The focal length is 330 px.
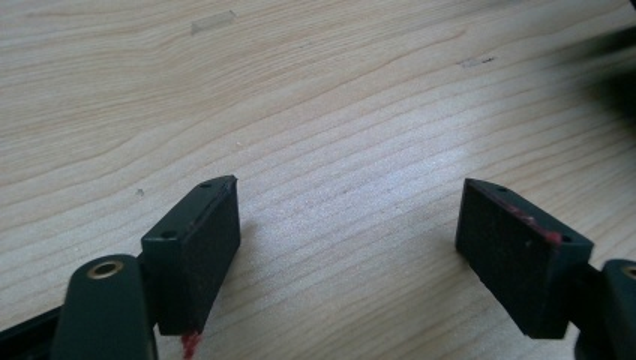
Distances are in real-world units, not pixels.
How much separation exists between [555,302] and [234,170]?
0.453 ft

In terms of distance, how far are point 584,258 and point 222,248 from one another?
0.310ft

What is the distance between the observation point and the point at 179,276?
72mm

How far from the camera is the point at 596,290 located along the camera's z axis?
7.6cm

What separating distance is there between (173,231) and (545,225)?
94 millimetres

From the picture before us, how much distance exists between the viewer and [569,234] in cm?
8.2

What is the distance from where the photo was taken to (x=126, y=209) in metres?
0.149

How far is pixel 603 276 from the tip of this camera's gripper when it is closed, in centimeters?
7.0

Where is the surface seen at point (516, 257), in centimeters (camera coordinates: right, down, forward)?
(5.8, 2.2, 9.4)

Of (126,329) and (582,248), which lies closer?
(126,329)

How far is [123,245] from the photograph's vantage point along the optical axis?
0.469ft

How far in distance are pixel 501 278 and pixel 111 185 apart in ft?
0.550

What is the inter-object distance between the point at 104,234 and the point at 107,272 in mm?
91

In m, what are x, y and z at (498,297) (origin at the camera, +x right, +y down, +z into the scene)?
(0.060, 0.039, 0.108)

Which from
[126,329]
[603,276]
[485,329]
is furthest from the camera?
[485,329]

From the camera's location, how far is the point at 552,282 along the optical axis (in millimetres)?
83

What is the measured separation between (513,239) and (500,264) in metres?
0.016

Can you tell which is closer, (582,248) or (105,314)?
(105,314)

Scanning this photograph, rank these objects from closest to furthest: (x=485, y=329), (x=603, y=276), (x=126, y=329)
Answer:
(x=126, y=329), (x=603, y=276), (x=485, y=329)

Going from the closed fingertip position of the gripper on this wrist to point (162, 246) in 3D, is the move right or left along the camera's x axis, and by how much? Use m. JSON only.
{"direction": "left", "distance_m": 0.043}

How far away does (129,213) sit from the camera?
14.8 cm

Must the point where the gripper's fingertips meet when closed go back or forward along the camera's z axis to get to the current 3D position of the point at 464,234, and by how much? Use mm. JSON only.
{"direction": "forward", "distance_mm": 33}

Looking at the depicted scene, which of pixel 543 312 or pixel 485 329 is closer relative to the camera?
pixel 543 312

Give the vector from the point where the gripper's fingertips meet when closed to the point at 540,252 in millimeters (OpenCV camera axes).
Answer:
(49, 12, -29)

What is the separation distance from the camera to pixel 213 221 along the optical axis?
8.7 centimetres

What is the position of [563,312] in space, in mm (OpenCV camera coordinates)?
(64, 35, 85)

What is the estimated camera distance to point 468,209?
0.449ft
